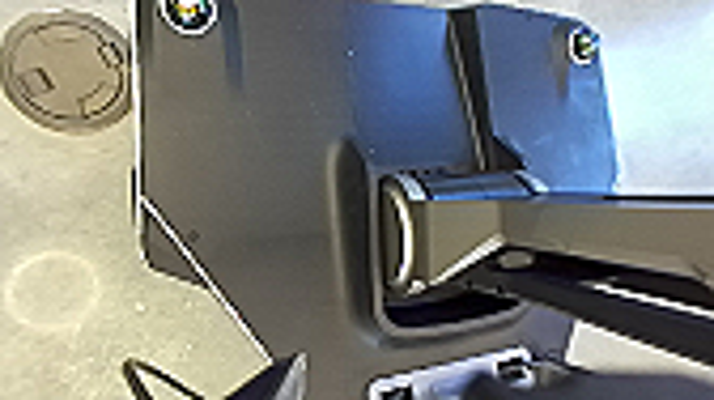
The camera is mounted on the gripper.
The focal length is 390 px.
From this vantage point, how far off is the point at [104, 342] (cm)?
64.2 cm

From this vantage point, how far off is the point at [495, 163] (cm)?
51.5 cm

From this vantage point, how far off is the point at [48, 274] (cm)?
61.9 cm

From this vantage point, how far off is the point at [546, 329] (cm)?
50.5 cm

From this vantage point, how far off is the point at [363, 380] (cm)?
41.1 cm

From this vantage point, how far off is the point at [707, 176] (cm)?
113.0 cm

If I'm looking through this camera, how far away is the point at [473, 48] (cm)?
53.6 cm

